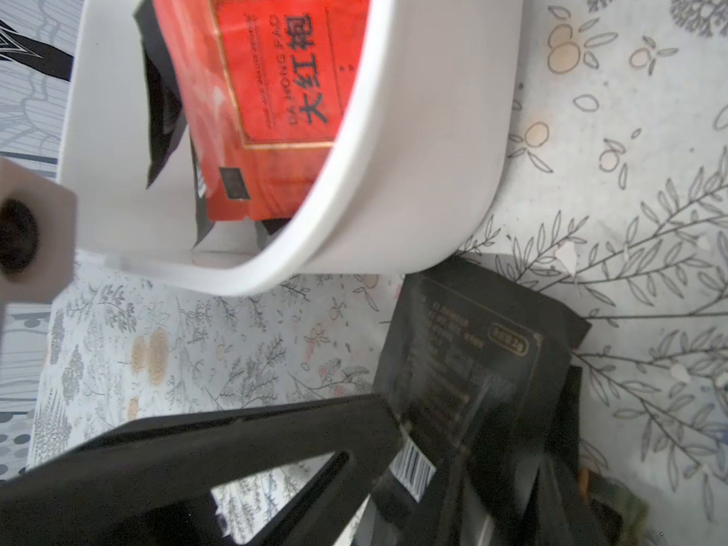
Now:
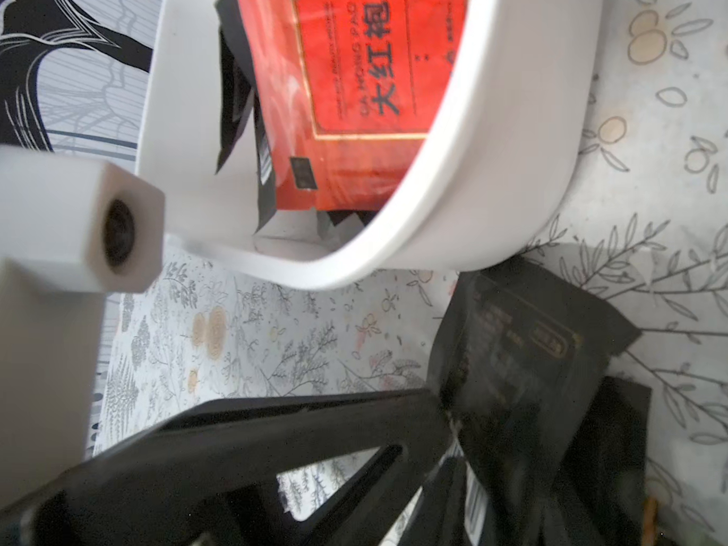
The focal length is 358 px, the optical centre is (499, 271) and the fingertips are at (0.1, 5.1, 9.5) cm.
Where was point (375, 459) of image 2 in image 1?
[324, 470]
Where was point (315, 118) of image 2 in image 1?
[243, 128]
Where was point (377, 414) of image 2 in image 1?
[318, 421]
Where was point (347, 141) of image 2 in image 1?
[277, 150]
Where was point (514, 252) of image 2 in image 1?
[451, 253]
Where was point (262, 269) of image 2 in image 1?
[192, 280]
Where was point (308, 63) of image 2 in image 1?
[232, 74]
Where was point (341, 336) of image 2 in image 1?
[289, 348]
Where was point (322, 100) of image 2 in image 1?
[249, 110]
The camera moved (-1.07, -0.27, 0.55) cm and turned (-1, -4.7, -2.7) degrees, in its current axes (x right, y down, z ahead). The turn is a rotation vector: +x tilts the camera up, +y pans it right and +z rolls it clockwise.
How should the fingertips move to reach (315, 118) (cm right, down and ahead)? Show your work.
In image 1: (243, 128)
Lens distortion: small
Without the rotation = (243, 128) rotated by (1, 4.7, 2.7) degrees = (290, 118)
Shift in x = 290 - 315 = -25 px
Pixels from centre = 290 - 499 = -209 px
Depth = (focal length × move right - pixels from centre × move ahead) / shift = (358 × (-1.07) - (-209) × 0.55) / (-25) = (-383.06 - (-114.95)) / (-25) = -268.11 / (-25) = 10.7 cm
Right of the camera ≈ -5.5 cm
Down from the camera ≈ -4.3 cm
From the fingertips = (right, down, depth) - fingertips = (-5.5, -4.3, 10.7) - (0.1, 5.1, 9.5) = (-5.6, -9.4, 1.2) cm
Between the fingers? no
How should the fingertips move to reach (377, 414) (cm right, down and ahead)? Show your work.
In image 1: (318, 421)
Lens distortion: small
Without the rotation = (318, 421) rotated by (1, 4.7, 2.7) degrees = (348, 401)
Shift in x = 348 - 377 = -29 px
Pixels from centre = 348 - 499 = -151 px
Depth = (focal length × move right - pixels from centre × move ahead) / shift = (358 × (-1.07) - (-151) × 0.55) / (-29) = (-383.06 - (-83.05)) / (-29) = -300.01 / (-29) = 10.3 cm
Right of the camera ≈ -3.5 cm
Down from the camera ≈ 3.8 cm
From the fingertips = (right, down, depth) - fingertips = (-3.5, 3.8, 10.3) - (0.1, 5.1, 9.5) = (-3.6, -1.3, 0.8) cm
Between the fingers? maybe
